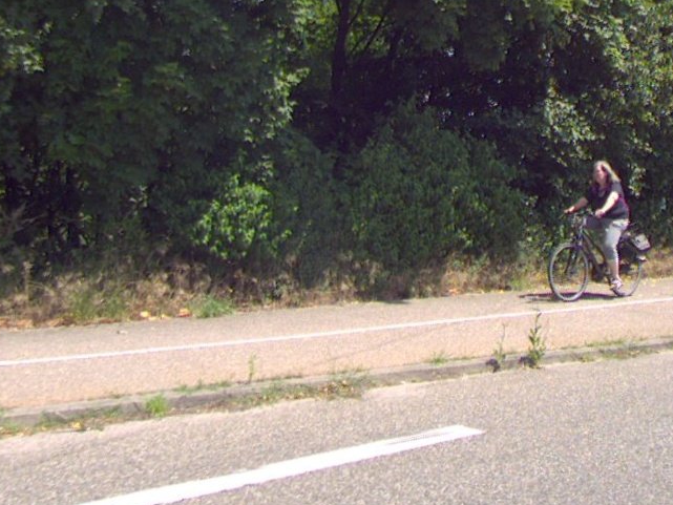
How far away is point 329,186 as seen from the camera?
12328mm

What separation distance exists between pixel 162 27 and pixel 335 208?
3.11m

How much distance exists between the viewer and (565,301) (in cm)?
1235

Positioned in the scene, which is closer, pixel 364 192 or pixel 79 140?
pixel 79 140

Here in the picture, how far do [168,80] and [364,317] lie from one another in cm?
308

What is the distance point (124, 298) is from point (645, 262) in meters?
8.34

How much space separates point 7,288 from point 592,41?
879 cm

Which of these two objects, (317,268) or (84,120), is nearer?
(84,120)

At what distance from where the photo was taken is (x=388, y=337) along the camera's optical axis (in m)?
9.60

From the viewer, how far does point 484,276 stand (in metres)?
13.7

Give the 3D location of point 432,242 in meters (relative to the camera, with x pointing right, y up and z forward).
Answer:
(1.22, 0.13, 13.22)

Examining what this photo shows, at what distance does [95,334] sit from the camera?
9491 mm

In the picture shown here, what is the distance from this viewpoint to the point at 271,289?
11861mm

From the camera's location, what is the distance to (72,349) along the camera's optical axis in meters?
8.80

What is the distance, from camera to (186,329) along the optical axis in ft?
32.4

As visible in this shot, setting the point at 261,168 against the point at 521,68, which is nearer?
the point at 261,168

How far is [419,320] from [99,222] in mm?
3630

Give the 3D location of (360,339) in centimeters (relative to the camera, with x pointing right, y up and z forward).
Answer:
(22, -75, 946)

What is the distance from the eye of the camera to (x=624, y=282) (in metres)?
14.5

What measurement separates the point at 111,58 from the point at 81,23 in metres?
0.47

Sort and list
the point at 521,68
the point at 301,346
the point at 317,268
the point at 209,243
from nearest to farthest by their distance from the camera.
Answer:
the point at 301,346 → the point at 209,243 → the point at 317,268 → the point at 521,68

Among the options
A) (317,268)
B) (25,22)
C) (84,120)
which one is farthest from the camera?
(317,268)

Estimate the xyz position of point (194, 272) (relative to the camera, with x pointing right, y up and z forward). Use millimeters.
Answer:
(-1559, -207, 11495)
